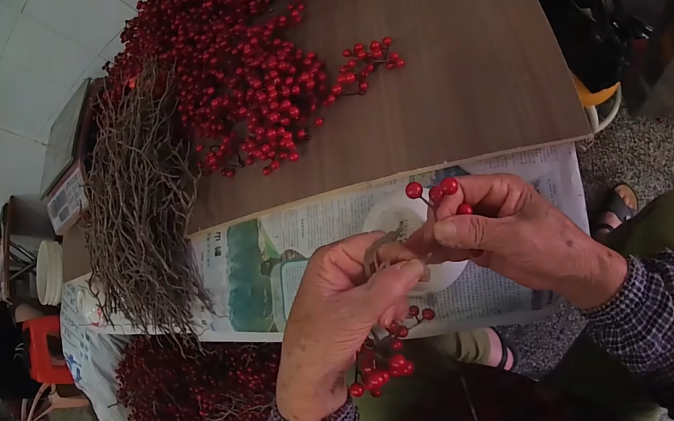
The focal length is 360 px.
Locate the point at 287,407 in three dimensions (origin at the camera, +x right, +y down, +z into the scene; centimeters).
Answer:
(-4.5, 14.3, 23.7)

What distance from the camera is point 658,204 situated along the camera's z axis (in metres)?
0.276

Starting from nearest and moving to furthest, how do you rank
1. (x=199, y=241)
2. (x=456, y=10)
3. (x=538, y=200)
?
(x=538, y=200)
(x=456, y=10)
(x=199, y=241)

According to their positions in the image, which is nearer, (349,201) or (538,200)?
(538,200)

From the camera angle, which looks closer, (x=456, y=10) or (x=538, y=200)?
(x=538, y=200)

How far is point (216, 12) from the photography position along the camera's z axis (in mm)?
499

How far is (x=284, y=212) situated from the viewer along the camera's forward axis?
0.452 m

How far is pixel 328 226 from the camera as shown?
42.0cm

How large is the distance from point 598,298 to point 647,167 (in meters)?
0.717

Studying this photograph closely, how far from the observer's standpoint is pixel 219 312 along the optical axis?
47.7 centimetres

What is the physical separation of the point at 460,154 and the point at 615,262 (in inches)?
7.53

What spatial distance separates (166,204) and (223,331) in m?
0.204

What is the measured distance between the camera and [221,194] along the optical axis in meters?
0.497

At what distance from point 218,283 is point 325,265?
314mm

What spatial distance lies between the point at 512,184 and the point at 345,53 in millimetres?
282

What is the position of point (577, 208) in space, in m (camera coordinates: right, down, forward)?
(0.236, -0.005, 0.296)

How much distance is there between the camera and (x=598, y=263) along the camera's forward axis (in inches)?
7.80

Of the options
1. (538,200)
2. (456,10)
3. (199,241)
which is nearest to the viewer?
(538,200)

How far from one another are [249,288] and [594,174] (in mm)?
792

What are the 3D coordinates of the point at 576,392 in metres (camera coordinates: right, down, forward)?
(0.260, 0.208, 0.297)

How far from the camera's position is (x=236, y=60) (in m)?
0.485

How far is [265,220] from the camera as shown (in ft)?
1.532
